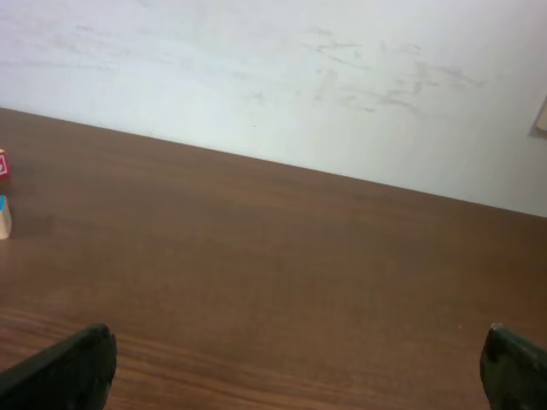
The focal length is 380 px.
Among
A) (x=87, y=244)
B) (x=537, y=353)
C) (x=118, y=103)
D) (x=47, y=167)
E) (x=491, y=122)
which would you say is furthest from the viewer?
(x=118, y=103)

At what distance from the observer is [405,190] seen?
61.9 centimetres

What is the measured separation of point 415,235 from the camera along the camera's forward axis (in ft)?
1.629

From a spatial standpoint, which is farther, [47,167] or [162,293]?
[47,167]

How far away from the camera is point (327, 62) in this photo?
1.817 feet

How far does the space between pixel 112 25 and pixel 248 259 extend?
41.7cm

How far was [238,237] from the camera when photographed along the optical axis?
433 millimetres

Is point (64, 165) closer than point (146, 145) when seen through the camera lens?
Yes

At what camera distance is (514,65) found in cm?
52.0

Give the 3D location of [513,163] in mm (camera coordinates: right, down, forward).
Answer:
(385, -66, 586)

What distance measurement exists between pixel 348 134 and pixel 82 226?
15.52 inches

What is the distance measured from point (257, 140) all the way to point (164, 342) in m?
0.393

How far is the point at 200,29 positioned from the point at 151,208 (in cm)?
27.8

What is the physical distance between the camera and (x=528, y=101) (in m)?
0.540

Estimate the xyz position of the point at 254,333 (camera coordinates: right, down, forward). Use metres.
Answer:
(-0.015, 0.106, 0.318)

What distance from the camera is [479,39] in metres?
0.512

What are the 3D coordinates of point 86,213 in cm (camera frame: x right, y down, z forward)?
(-20.4, 0.9, 43.0)

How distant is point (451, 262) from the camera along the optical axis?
17.81 inches

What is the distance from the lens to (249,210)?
489 mm

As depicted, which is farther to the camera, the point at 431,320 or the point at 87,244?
the point at 87,244

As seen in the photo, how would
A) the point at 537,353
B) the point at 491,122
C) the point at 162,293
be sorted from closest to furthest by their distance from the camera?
the point at 537,353 → the point at 162,293 → the point at 491,122

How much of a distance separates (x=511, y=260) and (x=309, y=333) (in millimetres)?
322

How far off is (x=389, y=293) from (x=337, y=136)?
0.969 ft
